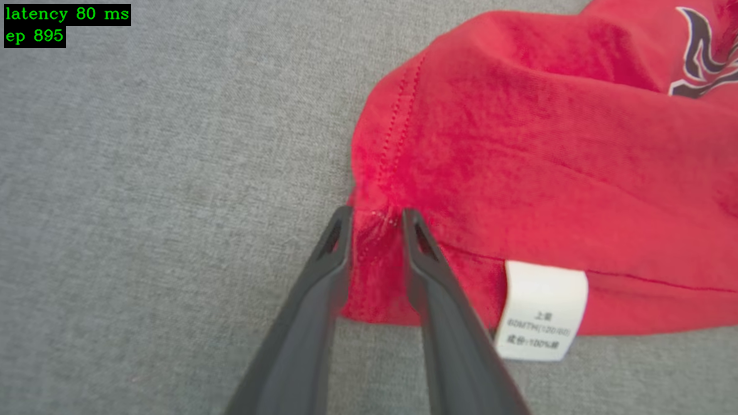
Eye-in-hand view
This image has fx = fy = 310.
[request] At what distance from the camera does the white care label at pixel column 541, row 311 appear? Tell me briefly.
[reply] Close to 9.1 cm.
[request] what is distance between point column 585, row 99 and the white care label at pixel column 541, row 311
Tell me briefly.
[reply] roughly 7.3 cm
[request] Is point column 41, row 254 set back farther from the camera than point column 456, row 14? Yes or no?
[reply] no
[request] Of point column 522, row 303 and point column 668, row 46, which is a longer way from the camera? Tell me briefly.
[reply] That would be point column 668, row 46.
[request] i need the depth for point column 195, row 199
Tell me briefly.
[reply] 10.0 cm.
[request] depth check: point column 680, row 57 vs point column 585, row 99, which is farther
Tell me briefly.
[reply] That would be point column 680, row 57.
